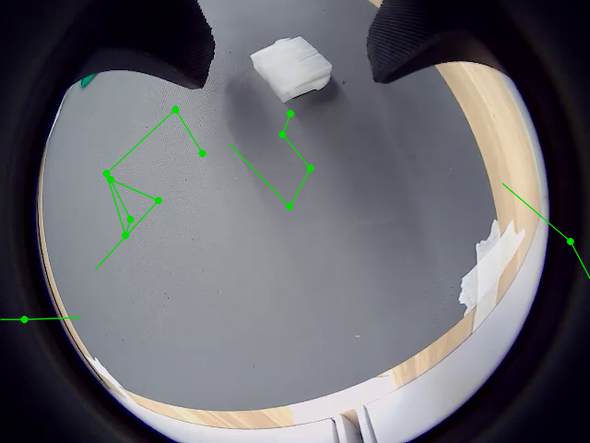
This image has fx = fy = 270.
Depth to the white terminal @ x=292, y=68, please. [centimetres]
8.5 cm

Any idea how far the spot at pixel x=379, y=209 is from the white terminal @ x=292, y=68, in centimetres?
6.5 cm

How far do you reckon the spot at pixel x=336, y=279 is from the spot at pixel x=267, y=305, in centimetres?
2.9 cm

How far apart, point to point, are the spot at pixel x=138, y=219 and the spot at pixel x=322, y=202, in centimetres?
8.1 cm

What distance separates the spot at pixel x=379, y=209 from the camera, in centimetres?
9.8 cm

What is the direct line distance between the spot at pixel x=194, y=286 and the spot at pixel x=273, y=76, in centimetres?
9.0 cm

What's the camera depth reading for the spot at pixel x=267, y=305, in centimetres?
10.0 cm

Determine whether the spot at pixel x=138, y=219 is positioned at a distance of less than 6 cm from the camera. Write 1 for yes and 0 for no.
0

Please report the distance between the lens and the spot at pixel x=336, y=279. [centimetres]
9.9 cm

